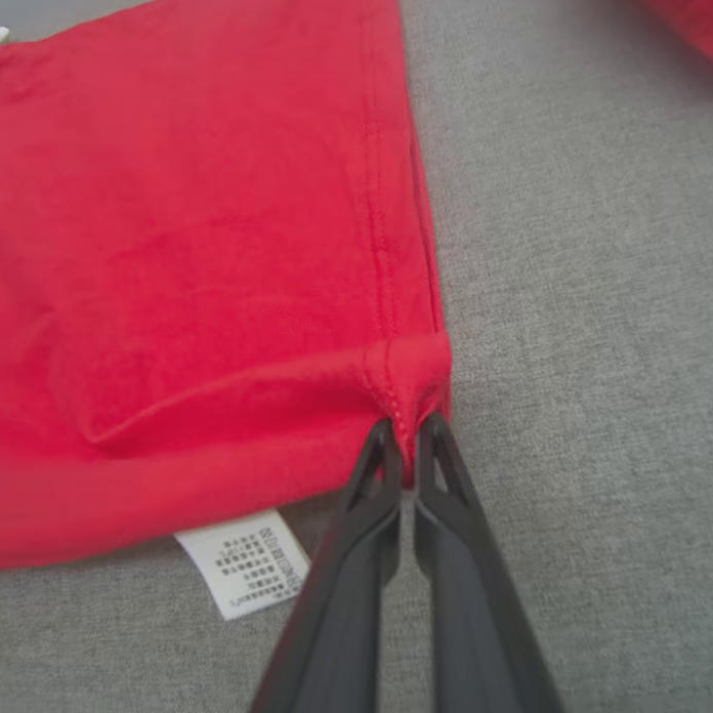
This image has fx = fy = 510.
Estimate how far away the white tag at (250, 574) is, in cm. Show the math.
Real span: about 2.5 cm
Edges: (231, 521), (263, 608)
Span in pixels = sqrt((263 - 231)^2 + (608 - 521)^2) = 93 px
Distance from the camera = focal length * real span / span in pixels = 510 * 2.5 / 93 = 13.7 cm
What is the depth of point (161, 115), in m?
0.21
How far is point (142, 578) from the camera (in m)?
0.15
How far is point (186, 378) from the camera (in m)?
0.16
